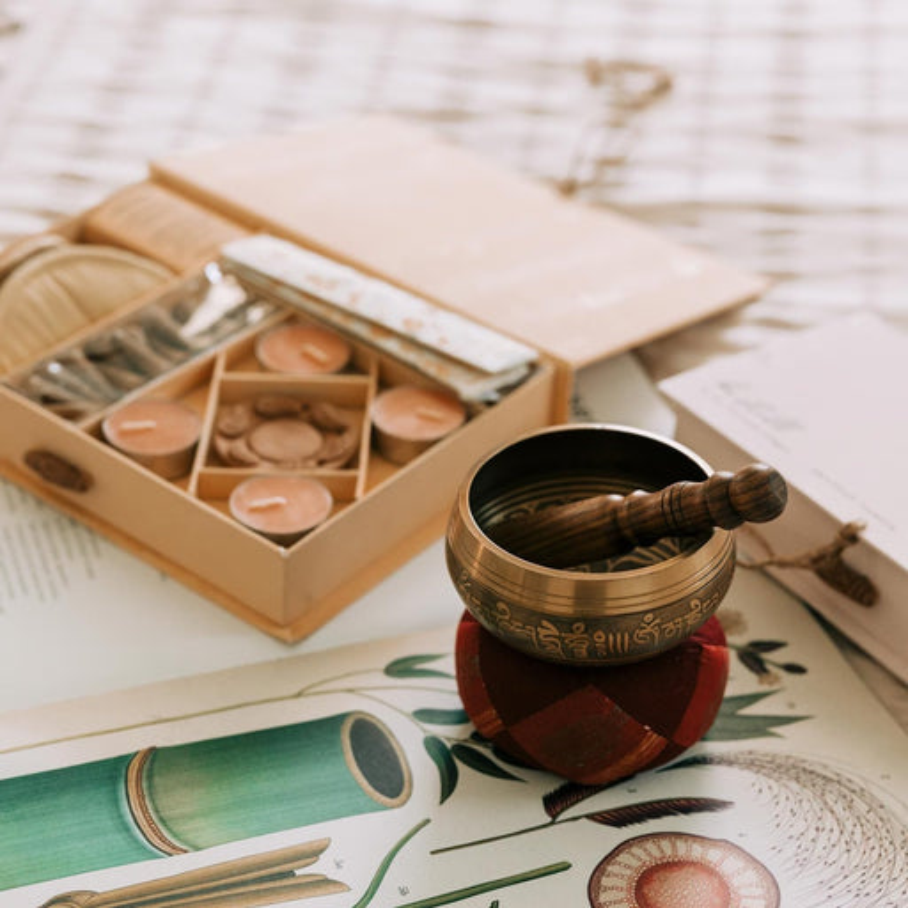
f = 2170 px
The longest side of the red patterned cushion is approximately 8.2 centimeters.
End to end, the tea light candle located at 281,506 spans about 3.8 centimeters.
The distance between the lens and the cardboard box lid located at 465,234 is 95.4 centimeters.
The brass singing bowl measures 8.8 centimeters across.
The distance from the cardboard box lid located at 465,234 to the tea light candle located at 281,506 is 20.8 centimeters.
